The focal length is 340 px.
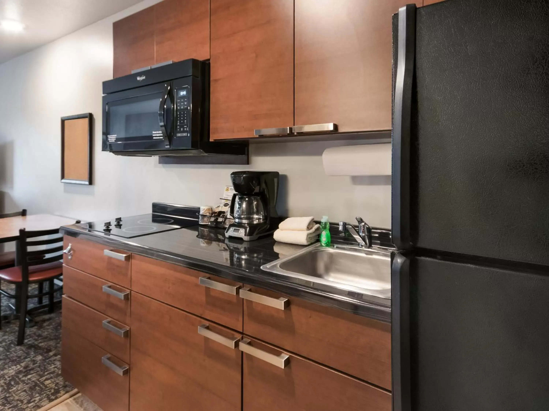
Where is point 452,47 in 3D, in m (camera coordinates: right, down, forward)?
(0.34, -0.30, 0.64)

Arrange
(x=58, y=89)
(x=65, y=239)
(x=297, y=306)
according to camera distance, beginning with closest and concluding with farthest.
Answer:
(x=297, y=306)
(x=65, y=239)
(x=58, y=89)

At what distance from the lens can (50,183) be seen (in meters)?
3.40

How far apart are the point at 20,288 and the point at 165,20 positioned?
236 cm

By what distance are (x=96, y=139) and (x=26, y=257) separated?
1110 mm

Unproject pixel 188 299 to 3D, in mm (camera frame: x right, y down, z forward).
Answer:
(-333, 365, 1303)

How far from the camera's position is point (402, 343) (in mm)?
714

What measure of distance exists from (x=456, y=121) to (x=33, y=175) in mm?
4213

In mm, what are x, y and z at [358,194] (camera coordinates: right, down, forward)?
(395, -51, 1587)

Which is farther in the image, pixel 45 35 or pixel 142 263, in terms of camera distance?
pixel 45 35

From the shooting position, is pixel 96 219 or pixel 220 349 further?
pixel 96 219

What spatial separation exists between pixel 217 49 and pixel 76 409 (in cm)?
202

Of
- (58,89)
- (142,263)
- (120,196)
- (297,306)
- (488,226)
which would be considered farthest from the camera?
(58,89)

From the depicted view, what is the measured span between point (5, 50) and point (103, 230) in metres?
3.14

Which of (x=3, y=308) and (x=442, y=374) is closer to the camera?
(x=442, y=374)

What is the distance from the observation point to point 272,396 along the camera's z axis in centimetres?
108

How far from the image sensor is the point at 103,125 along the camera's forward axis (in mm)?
2154

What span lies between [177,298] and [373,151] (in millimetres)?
986

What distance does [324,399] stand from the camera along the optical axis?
971mm

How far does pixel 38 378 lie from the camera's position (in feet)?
6.61

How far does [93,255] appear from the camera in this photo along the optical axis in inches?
67.1

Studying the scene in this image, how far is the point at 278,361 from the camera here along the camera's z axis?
1.03 meters

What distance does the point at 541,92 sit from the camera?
56cm
